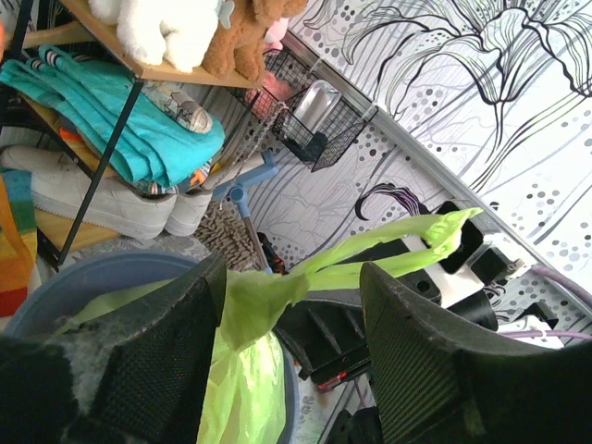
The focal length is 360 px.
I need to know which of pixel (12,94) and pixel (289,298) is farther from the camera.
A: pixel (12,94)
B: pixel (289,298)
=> A: pixel (12,94)
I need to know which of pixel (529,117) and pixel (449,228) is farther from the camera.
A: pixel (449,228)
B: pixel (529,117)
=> B: pixel (529,117)
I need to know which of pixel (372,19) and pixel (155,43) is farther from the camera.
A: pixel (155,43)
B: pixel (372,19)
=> B: pixel (372,19)
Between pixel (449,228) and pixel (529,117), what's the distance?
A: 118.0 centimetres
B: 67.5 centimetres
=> B: 67.5 centimetres
